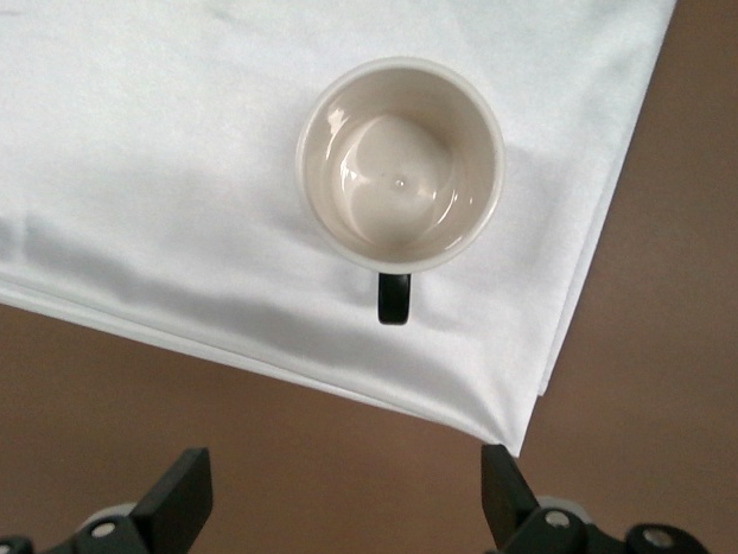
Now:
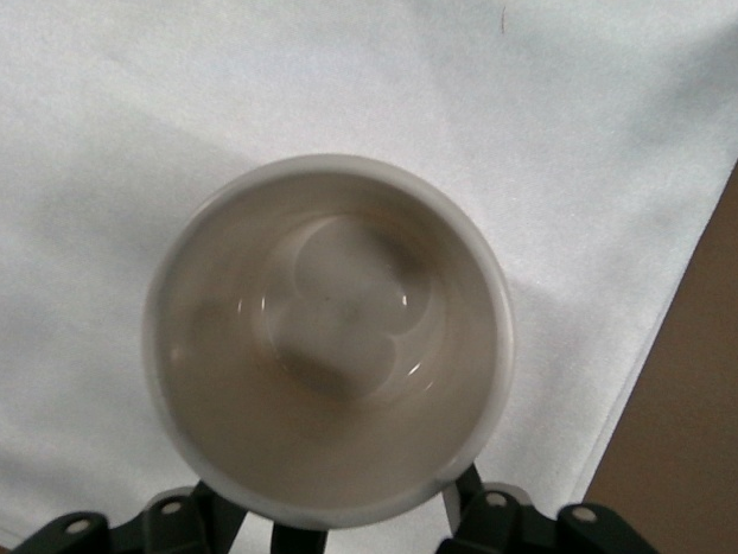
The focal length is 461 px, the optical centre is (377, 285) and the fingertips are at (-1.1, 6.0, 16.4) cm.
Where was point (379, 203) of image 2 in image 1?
[413, 97]
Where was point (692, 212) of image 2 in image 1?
[638, 58]
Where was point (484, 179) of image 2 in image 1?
[489, 62]
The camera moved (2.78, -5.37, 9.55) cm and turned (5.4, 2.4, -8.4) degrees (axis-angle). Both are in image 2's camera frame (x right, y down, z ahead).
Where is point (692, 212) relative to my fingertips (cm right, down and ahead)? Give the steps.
In image 1: (638, 58)
Lens distortion: small
Corrected for the turn = (638, 58) rotated by (-5.4, -2.4, 8.4) degrees = (630, 150)
Disparity in x = 630 − 692 = -62 px
Pixels from centre = 630 − 377 = 253 px
Depth = (focal length × move right − pixels from centre × move ahead) ÷ disparity = (461 × 2.78 − 253 × 9.55) ÷ (-62) = (1281.58 − 2416.15) ÷ (-62) = -1134.57 ÷ (-62) = 18.3 cm
Right of the camera = (x − centre x) × depth ÷ focal length = (692 − 377) × 18.3 ÷ 461 = 12.5 cm
Down from the camera = (y − centre y) × depth ÷ focal length = (212 − 285) × 18.3 ÷ 461 = -2.9 cm
Offset = (right, down, depth) − fingertips = (12.5, -2.9, 18.3) − (-1.1, 6.0, 16.4) = (13.6, -8.9, 1.9) cm
Between the fingers? no
